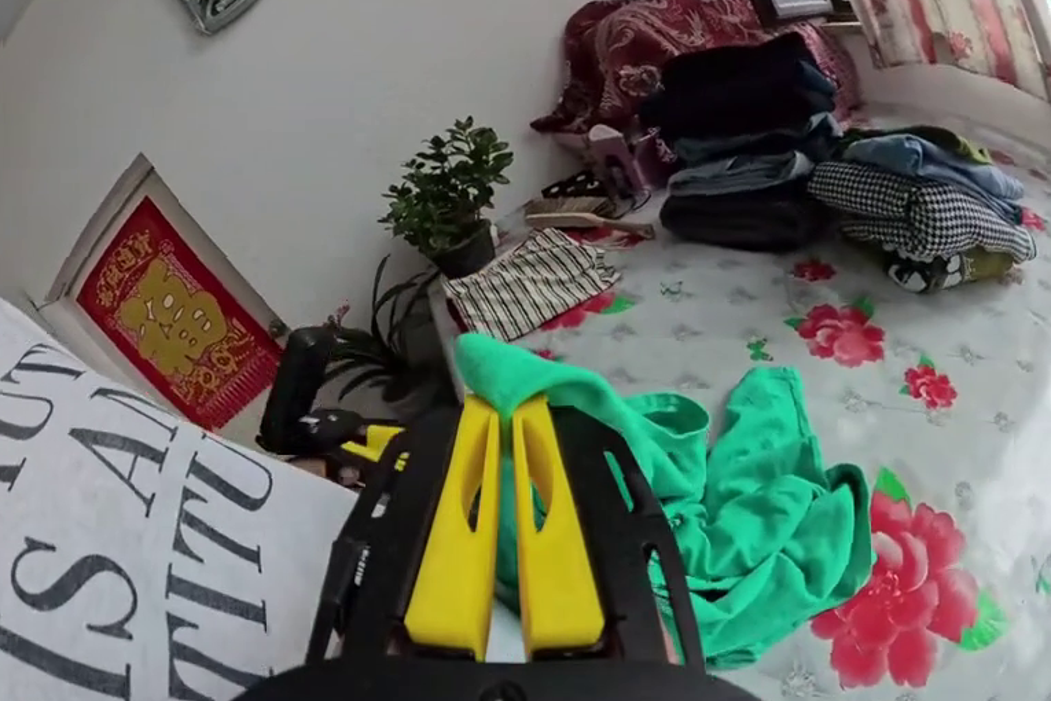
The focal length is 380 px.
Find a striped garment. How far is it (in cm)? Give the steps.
Position in the image: (543, 276)
Endpoints: (460, 320), (593, 248)
Size in pixels = sqrt((593 - 460)^2 + (320 - 248)^2) = 151 px
True size: about 34.2 cm
Depth = focal length * true size / size in pixels = 380 * 34.2 / 151 = 86.1 cm
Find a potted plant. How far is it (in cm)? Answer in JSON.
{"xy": [443, 194], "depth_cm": 95.6}
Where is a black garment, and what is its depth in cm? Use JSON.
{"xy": [782, 217], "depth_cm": 55.2}
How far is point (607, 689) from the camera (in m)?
0.04
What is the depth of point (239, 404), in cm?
174.3
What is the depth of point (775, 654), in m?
0.24
